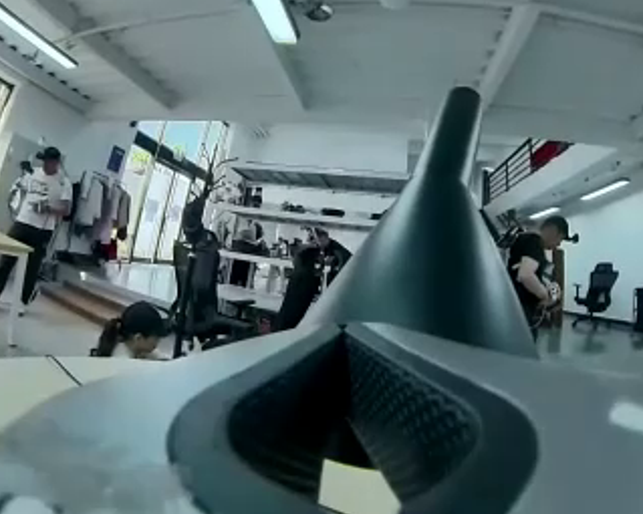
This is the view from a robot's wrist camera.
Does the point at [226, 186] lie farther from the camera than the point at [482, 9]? yes
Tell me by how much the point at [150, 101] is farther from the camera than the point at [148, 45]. about 2.7 feet
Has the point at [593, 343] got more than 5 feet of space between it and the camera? yes
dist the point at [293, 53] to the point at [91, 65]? about 6.6 feet
